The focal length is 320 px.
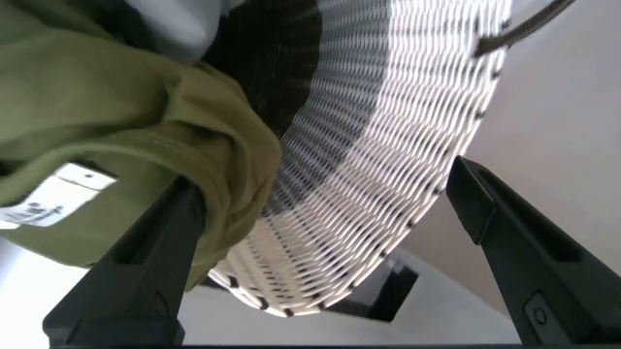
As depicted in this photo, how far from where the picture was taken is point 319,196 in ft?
1.296

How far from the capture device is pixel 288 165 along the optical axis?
0.458 metres

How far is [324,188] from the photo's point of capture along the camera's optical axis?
0.399 meters

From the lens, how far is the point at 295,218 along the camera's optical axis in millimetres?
385

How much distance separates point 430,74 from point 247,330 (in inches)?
24.23

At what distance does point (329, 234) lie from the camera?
354 mm

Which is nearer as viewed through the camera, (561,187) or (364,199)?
(364,199)

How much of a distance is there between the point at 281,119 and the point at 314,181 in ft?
0.501

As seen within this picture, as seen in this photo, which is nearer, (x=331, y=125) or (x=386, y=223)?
(x=386, y=223)

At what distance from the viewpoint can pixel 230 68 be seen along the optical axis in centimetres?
54.1

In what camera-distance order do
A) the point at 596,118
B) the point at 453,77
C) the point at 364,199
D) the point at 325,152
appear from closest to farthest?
the point at 453,77 < the point at 364,199 < the point at 325,152 < the point at 596,118

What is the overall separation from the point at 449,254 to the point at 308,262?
1.878 ft

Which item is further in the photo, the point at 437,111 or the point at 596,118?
the point at 596,118

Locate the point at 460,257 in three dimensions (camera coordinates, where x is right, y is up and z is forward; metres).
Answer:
(0.373, -0.198, 0.755)

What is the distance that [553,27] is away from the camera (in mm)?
752

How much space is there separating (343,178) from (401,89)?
0.409 ft

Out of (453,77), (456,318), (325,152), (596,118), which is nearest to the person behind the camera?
(453,77)

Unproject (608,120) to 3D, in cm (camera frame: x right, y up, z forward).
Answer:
(62.4, 11.4, 63.6)

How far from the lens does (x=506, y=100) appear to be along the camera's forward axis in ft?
2.547

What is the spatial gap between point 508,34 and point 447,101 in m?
0.075

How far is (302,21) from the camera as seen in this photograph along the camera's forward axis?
0.479 m

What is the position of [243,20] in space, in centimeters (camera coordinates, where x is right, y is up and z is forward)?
(-10.6, 26.0, 52.3)

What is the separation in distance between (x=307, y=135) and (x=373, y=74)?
5.14 inches
